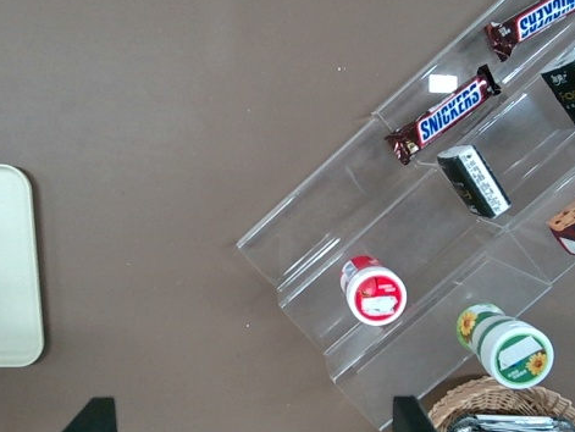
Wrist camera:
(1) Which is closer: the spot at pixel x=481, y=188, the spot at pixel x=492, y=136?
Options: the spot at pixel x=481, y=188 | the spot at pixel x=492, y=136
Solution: the spot at pixel x=481, y=188
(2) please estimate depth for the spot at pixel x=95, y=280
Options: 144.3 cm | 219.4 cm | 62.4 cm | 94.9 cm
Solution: 62.4 cm
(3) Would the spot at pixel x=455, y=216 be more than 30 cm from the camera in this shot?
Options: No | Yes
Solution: Yes
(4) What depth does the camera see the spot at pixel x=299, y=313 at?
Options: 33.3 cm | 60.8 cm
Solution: 60.8 cm
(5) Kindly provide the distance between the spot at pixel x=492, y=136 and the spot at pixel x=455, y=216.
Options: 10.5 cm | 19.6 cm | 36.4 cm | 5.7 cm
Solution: 10.5 cm
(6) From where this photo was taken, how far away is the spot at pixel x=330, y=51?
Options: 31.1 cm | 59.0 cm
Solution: 59.0 cm
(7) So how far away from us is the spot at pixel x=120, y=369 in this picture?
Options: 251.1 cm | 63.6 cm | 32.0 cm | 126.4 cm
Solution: 63.6 cm
